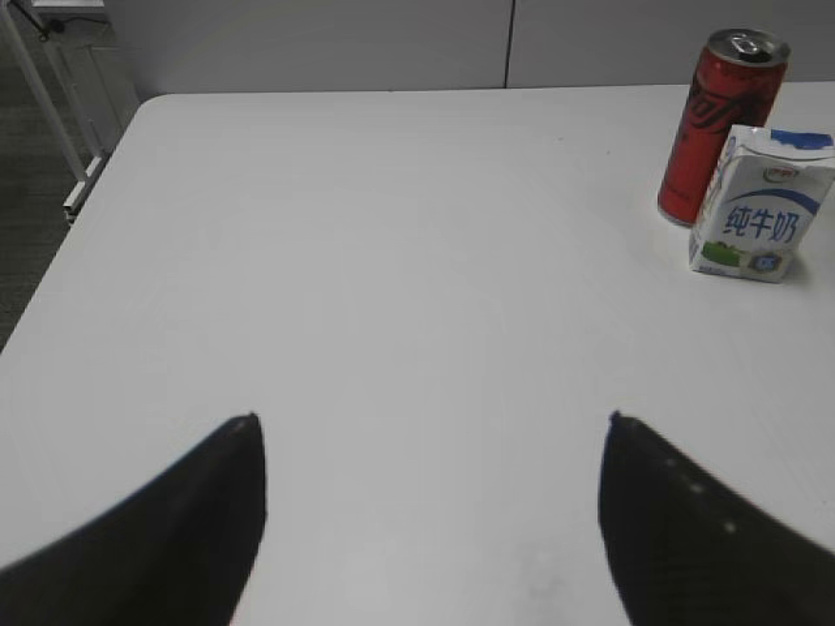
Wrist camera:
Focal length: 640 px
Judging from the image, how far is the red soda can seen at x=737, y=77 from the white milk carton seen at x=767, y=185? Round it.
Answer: Approximately 7 cm.
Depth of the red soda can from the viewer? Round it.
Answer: Approximately 43 cm.
